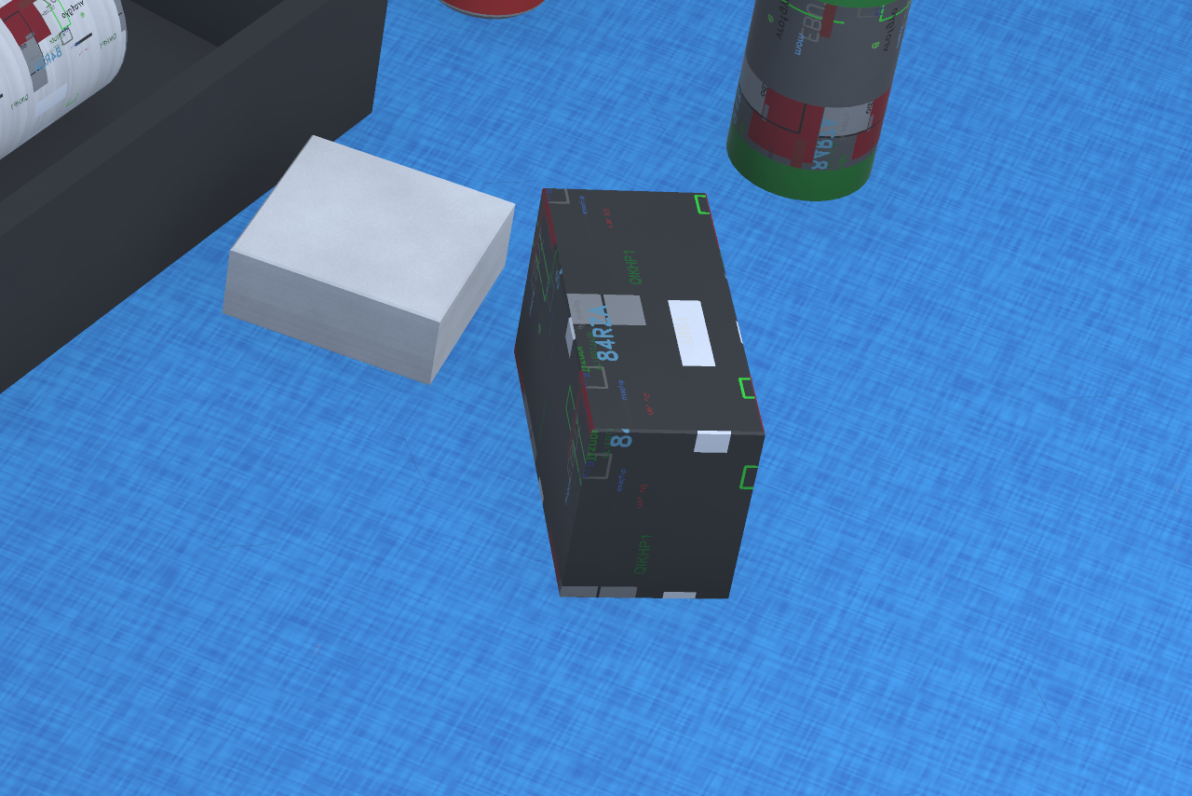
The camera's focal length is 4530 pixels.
Does the spot at pixel column 630, row 278 fall at a range of less than 3 feet from the camera? Answer yes or no.
No

Range to the box located at column 636, row 395? Roughly is fine. Don't use digits.
Five feet

For this image, determine the depth of the spot at pixel column 835, row 88. Roughly is fine. Don't use digits.
Six feet

How far away from the viewer does the spot at pixel column 1016, row 352 sit? Roughly is fine. Don't use digits.
Six feet

distance from camera to the spot at pixel column 128, row 142? Roughly is fine. Don't use digits.
Five feet

